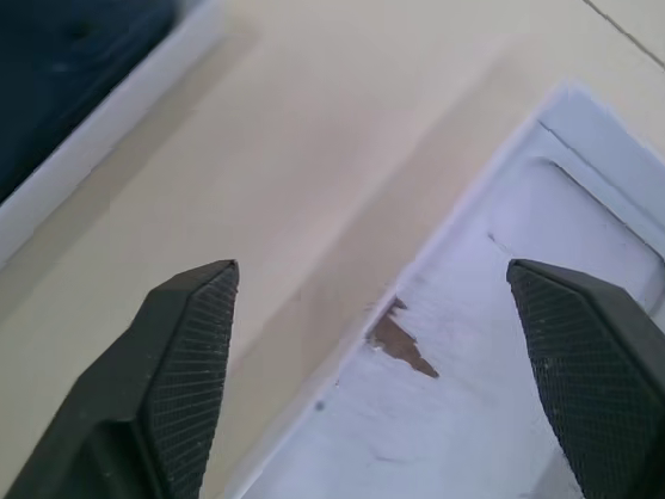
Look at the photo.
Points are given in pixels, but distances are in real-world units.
The estimated distance from the point at column 112, row 142 to the point at column 634, row 344 is 0.149 metres.
The point at column 112, row 142 sits 0.151 metres from the camera.
The point at column 634, row 344 has a depth from the camera of 0.065 metres.
